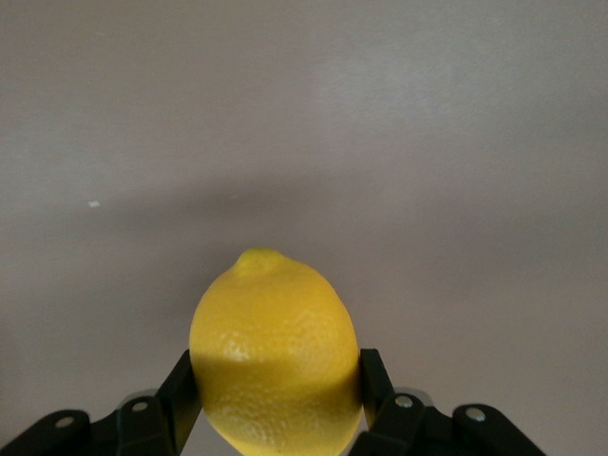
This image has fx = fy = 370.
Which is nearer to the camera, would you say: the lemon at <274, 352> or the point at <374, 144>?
The lemon at <274, 352> is closer to the camera.
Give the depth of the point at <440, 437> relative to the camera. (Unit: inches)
Looks like 4.0 inches.
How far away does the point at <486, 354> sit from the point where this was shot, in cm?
Close to 33.0 centimetres.
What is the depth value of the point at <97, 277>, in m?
0.321 metres or so.
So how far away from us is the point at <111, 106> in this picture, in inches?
Depth: 11.3 inches.
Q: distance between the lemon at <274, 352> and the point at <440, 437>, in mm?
Roughly 55 millimetres in a straight line.
